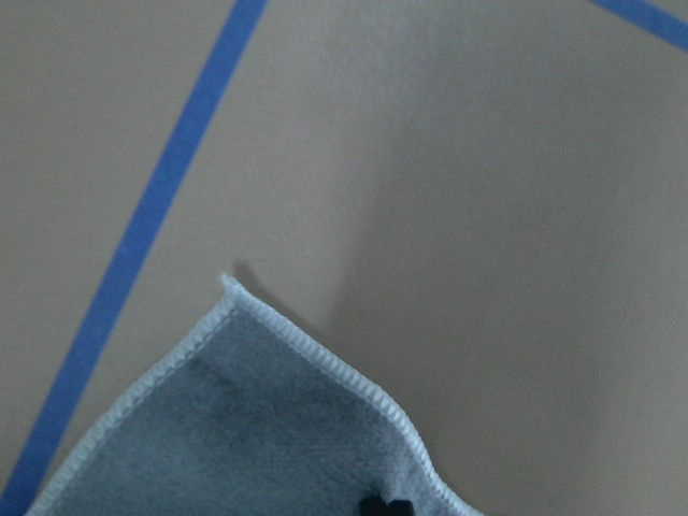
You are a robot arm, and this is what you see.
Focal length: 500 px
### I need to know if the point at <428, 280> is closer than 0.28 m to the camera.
Yes.

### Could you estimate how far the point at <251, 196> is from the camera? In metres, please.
0.173

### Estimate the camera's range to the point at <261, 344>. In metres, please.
0.169

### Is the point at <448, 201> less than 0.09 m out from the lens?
No.

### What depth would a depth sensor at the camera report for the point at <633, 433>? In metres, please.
0.182

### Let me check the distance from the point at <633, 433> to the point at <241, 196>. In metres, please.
0.166

